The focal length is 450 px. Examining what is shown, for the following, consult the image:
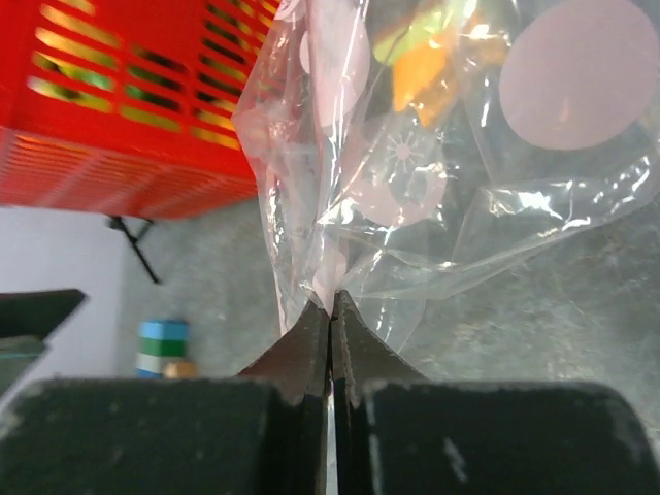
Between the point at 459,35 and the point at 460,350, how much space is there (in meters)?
0.183

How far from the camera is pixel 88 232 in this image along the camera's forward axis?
32.47 inches

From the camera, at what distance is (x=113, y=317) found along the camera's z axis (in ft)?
2.541

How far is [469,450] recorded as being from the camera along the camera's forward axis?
3.0 centimetres

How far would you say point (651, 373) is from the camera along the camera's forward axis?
186 millimetres

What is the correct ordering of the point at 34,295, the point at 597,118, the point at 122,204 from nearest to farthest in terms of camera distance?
the point at 597,118 → the point at 34,295 → the point at 122,204

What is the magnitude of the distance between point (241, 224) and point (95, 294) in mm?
482

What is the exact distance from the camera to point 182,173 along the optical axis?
355mm

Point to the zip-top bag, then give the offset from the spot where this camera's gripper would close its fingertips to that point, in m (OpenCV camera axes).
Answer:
(520,205), offset (0.100, -0.039, 0.083)

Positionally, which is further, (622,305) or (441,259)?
(441,259)

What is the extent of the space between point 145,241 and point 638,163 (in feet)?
2.170

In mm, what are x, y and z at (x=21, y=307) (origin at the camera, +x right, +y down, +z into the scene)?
(-246, 48, 355)

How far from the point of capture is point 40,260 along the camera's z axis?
0.766 m

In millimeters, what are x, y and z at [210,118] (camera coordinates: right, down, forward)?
(-92, -100, 345)

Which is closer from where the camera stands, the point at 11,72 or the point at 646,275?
the point at 646,275

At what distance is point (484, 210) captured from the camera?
9.52 inches

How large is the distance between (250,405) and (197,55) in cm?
35.2

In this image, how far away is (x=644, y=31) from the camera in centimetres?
20.4
